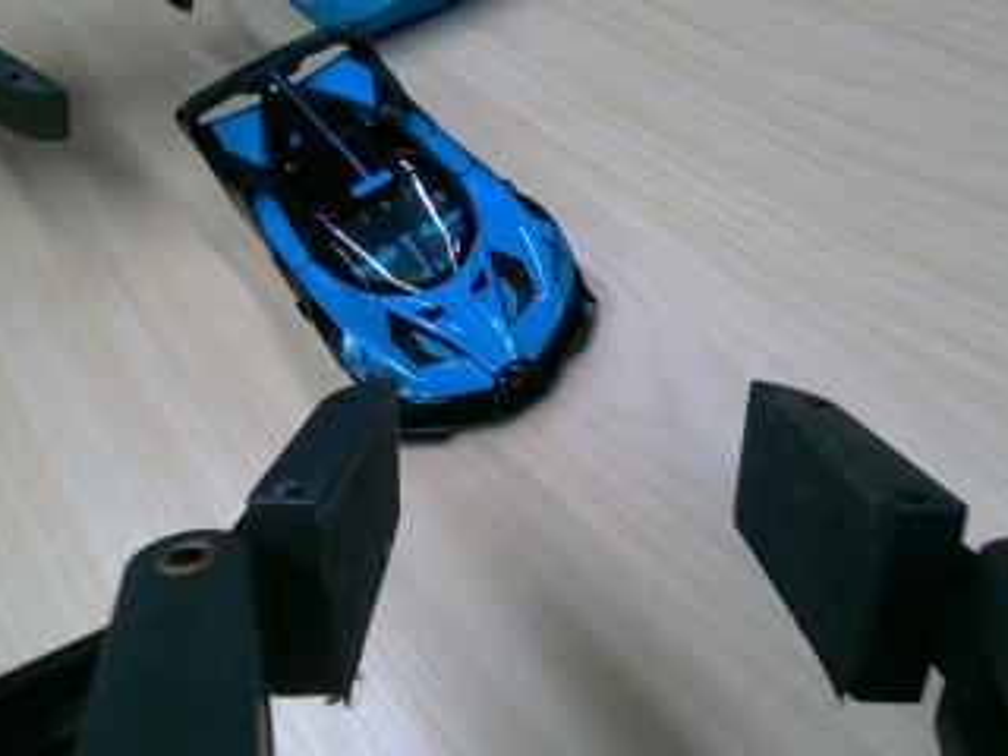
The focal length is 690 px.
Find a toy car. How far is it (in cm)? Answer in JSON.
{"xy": [423, 259], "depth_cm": 18.0}
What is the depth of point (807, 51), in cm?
23.6
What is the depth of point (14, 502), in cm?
18.5
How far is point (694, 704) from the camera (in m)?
0.13
